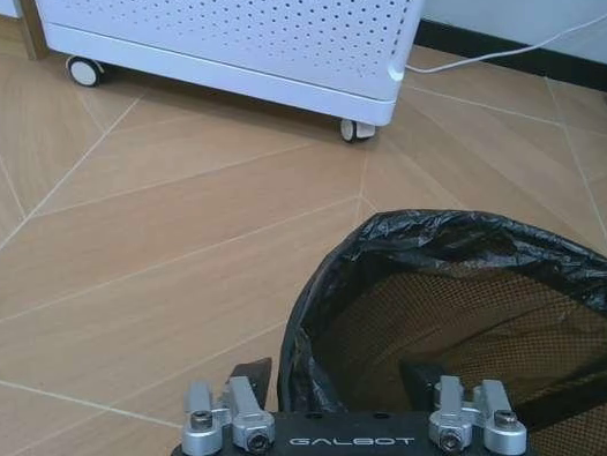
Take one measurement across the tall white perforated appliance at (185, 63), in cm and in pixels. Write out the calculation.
Real size ≈ 55.1 cm
Endpoints: (66, 63), (406, 63)
Apparent size = 406 − 66 = 340 px
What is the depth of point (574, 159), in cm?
87.6
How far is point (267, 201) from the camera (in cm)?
65.1
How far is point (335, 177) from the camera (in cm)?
71.6
